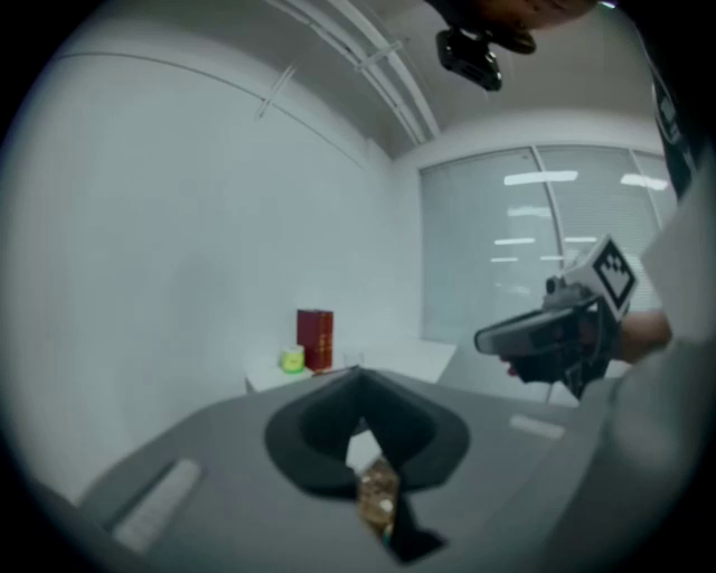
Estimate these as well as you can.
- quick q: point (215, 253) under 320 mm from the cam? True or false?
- False
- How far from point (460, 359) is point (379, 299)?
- Approx. 800 mm
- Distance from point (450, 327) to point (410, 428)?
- Approx. 1365 mm
